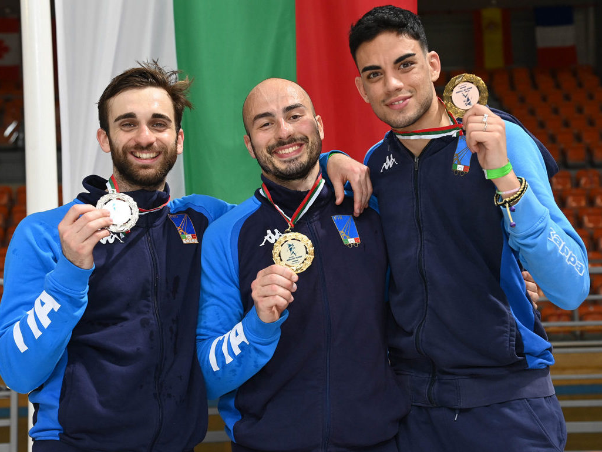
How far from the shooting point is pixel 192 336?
6.95 feet

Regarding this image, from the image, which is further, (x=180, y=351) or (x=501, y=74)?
(x=501, y=74)

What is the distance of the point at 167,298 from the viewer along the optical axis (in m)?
2.10

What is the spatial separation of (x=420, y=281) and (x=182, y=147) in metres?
1.04

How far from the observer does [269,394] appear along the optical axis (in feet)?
6.78

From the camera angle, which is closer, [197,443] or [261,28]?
[197,443]

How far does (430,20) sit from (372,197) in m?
16.5

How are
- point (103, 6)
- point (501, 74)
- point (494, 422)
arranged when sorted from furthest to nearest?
1. point (501, 74)
2. point (103, 6)
3. point (494, 422)

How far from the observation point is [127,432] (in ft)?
6.42

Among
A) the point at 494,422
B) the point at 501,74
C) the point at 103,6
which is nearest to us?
the point at 494,422

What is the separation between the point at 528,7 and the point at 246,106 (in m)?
17.5

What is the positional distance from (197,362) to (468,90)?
4.27ft

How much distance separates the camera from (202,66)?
114 inches

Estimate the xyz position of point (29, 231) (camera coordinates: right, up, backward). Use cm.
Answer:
(-90, -2, -205)

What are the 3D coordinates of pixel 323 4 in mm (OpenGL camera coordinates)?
(109, 1078, -3006)

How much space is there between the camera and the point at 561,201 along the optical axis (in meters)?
11.4

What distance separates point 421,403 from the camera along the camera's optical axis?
81.7 inches

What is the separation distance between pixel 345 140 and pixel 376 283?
1.03m

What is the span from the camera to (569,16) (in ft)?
55.4

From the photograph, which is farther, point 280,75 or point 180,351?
point 280,75

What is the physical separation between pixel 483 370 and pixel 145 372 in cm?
109

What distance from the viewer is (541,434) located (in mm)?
1964

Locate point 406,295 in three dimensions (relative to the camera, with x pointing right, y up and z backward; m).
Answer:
(0.35, -0.24, -2.08)
